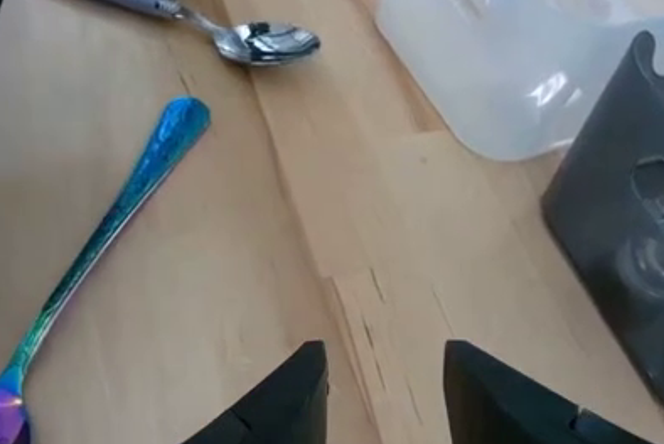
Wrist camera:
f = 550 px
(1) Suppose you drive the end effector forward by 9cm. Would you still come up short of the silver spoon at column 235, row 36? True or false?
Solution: true
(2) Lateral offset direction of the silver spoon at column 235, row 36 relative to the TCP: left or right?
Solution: left
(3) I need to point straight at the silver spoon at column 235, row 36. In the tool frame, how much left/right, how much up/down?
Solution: left by 62mm, then up by 67mm
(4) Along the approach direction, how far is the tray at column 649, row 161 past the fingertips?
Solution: approximately 93mm
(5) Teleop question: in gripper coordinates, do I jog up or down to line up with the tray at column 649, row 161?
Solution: up
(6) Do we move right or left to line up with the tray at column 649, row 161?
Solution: right
